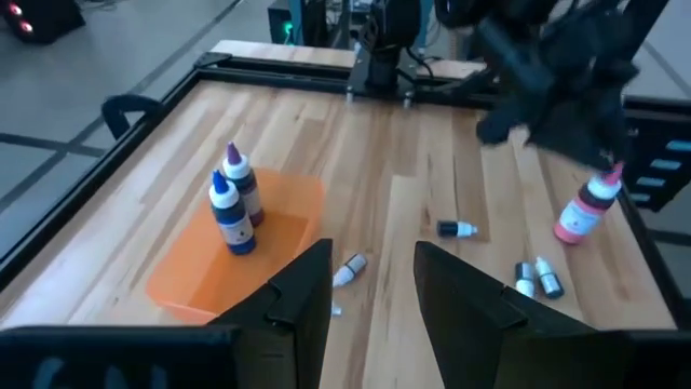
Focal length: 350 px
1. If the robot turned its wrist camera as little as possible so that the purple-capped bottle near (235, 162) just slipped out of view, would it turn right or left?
Right
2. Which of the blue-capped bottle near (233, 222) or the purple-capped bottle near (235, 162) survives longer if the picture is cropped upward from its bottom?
The purple-capped bottle
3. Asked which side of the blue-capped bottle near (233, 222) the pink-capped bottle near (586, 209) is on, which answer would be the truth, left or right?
Right
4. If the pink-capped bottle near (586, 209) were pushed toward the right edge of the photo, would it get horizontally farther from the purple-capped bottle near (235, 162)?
Yes
